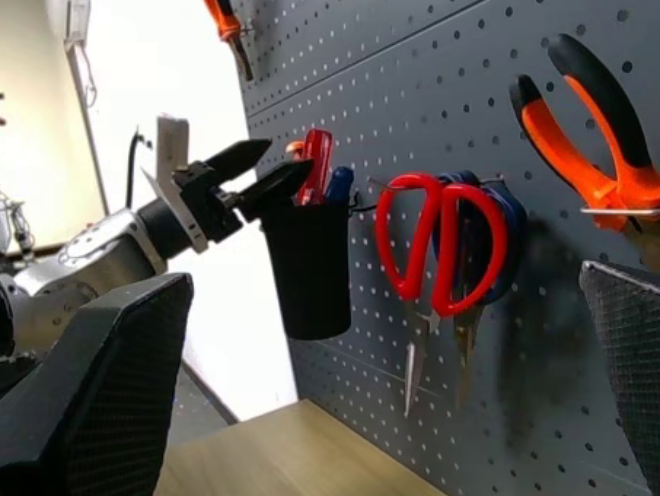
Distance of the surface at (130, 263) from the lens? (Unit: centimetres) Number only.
41.9
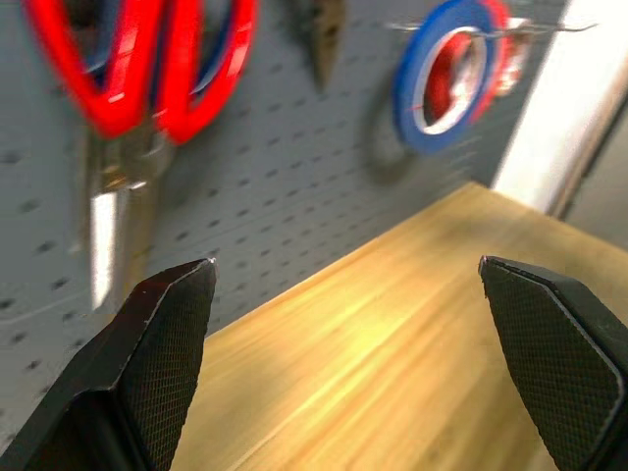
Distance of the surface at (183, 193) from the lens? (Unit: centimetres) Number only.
23.8
